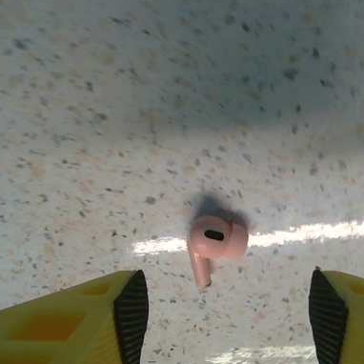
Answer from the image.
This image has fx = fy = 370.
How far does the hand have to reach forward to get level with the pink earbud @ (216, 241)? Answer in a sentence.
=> Ignoring sideways offset, the pink earbud @ (216, 241) is ahead of the fingertips along the gripper's axis by 1.4 in.
